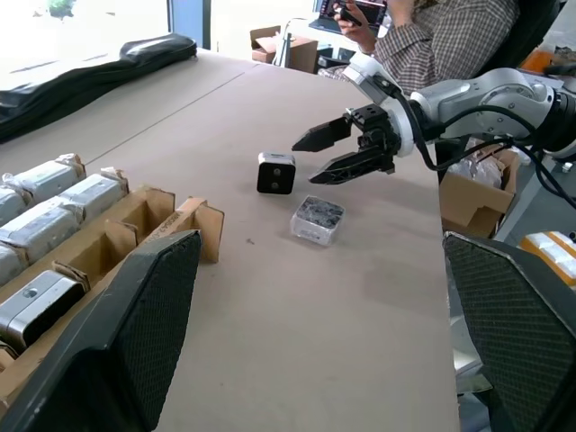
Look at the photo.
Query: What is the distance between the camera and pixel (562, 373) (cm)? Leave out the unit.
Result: 6.0
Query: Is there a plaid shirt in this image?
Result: yes
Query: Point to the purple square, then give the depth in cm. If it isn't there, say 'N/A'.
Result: N/A
